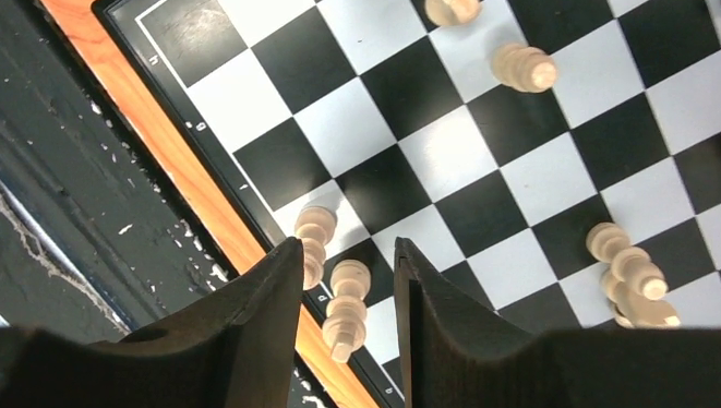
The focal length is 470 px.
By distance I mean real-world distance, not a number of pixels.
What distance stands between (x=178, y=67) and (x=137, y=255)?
0.103 metres

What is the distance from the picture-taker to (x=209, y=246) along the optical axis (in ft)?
0.777

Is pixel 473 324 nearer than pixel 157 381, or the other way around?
pixel 157 381

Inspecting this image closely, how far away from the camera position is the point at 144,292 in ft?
0.808

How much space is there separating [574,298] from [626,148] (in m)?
0.073

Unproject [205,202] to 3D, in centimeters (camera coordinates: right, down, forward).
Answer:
(-7.4, -0.1, 22.6)

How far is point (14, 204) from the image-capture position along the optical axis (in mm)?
228

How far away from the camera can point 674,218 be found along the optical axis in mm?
202

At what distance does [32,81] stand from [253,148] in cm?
10.7

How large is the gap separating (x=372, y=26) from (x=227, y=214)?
11.2cm

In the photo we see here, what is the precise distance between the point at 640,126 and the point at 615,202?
34 millimetres

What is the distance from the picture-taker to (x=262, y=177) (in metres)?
0.203

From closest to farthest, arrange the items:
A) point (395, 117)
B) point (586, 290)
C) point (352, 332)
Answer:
point (352, 332)
point (395, 117)
point (586, 290)

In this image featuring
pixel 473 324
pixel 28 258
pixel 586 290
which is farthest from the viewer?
pixel 28 258

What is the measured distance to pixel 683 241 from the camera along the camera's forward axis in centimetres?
20.6

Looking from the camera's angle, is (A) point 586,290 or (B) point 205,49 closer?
(B) point 205,49

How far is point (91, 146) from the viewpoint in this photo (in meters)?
0.218

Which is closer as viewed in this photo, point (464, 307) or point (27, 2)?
point (464, 307)

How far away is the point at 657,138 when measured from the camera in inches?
7.46

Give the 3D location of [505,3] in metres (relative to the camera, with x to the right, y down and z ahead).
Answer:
(0.055, -0.076, 0.174)

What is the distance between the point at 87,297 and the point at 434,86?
204 mm

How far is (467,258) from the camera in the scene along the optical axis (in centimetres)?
21.3

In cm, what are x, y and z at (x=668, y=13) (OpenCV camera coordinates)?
(11.7, -7.2, 17.2)
